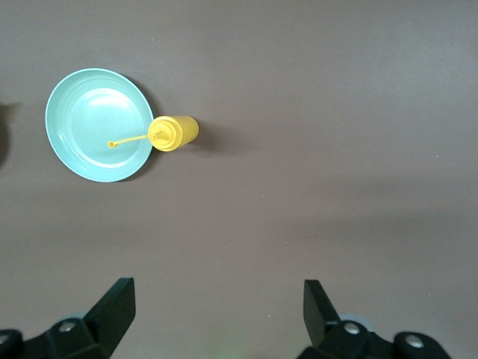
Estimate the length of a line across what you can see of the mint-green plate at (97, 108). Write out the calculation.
Physical size ~ 19.8 cm
Edge pixels: (96, 180), (101, 68)
Size in pixels = sqrt((101 - 96)**2 + (180 - 68)**2) = 112 px
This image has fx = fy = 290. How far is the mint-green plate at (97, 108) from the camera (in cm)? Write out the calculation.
Distance = focal length * physical size / size in pixels = 290 * 19.8 / 112 = 51.3 cm
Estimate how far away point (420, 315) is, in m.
0.59
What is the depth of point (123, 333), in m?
0.13
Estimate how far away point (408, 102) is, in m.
0.50
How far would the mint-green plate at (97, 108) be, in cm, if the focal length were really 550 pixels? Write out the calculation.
Distance = focal length * physical size / size in pixels = 550 * 19.8 / 112 = 97.2 cm
